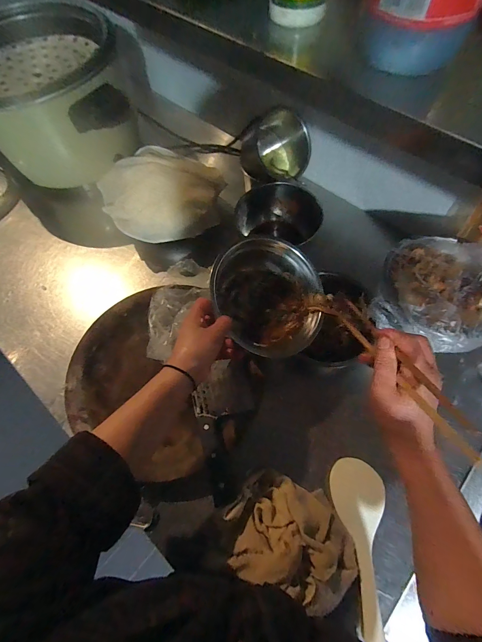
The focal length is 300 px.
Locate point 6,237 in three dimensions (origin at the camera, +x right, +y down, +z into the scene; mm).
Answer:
(-620, -221, 803)

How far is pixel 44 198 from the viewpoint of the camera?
0.88 m

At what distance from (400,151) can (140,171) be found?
54.3 cm

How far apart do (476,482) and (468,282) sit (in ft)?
1.09

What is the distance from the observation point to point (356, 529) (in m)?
0.46

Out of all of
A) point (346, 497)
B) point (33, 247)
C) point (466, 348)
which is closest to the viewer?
point (466, 348)

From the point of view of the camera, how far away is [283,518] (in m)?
0.43

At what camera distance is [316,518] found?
17.84 inches

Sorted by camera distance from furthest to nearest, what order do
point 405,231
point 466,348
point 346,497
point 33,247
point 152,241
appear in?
point 33,247 → point 405,231 → point 152,241 → point 346,497 → point 466,348

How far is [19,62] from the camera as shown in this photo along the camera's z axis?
2.637ft

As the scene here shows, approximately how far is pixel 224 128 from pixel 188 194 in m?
0.43

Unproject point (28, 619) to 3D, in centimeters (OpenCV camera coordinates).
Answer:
(-13.8, 19.5, 19.9)

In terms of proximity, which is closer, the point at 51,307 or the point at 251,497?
the point at 251,497

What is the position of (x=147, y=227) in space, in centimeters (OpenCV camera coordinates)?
(-19.3, -19.3, 62.8)

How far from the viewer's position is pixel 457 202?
22.62 inches

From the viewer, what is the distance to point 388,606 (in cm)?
43.6

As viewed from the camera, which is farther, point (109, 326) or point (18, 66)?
point (18, 66)

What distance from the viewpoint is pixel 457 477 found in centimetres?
51.4

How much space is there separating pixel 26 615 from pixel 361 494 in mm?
440

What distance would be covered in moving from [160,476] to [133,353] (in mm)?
212

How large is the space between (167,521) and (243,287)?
1.309 ft

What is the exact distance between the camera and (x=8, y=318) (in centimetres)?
66.2
